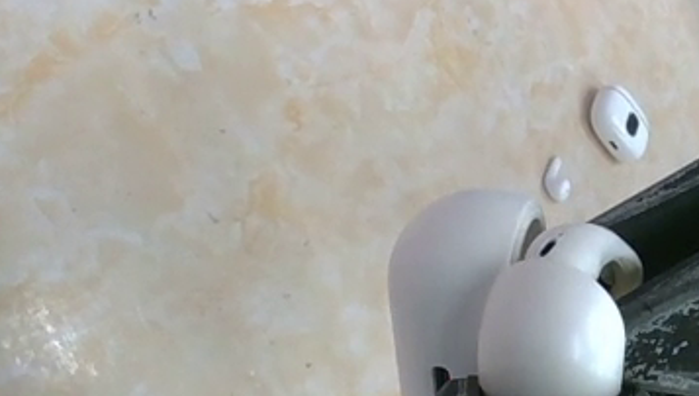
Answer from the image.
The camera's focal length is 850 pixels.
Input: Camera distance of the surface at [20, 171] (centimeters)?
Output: 34 centimeters.
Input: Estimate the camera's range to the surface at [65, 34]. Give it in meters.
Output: 0.36 meters.
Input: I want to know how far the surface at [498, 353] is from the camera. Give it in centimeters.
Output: 13 centimeters.
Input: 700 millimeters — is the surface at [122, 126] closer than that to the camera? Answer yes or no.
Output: Yes.
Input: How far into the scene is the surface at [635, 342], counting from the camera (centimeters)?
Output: 13 centimeters.
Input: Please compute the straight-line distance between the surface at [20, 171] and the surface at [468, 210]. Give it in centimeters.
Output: 23 centimeters.
